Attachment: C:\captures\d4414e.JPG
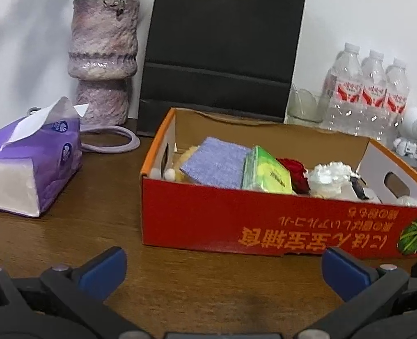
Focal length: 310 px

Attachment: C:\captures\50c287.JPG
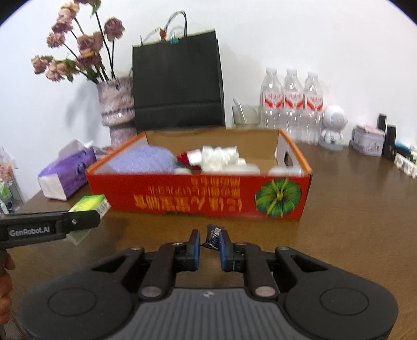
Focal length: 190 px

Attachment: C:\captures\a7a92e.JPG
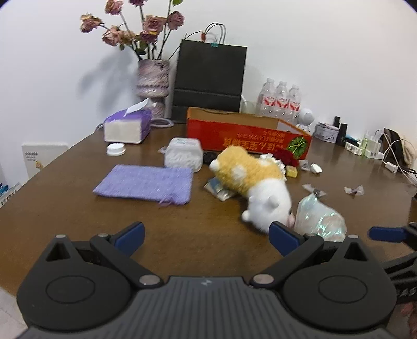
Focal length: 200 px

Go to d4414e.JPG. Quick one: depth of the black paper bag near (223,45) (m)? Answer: 0.489
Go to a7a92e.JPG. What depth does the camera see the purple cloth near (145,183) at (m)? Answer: 0.288
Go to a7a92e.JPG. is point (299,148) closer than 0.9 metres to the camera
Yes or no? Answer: Yes
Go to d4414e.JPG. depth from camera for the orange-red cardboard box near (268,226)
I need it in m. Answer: 0.263
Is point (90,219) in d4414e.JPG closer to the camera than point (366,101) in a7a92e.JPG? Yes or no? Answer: Yes
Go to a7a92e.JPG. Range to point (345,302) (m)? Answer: 0.039
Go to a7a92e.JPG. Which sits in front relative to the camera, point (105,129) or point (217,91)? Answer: point (105,129)
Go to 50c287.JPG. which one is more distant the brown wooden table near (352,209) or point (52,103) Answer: point (52,103)
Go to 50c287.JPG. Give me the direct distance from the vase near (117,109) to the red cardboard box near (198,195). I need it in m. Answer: 0.451
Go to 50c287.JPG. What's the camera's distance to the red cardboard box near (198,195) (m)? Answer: 0.249
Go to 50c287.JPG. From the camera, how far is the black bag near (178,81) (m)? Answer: 0.459
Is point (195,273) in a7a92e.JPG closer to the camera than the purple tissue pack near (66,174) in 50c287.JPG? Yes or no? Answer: Yes
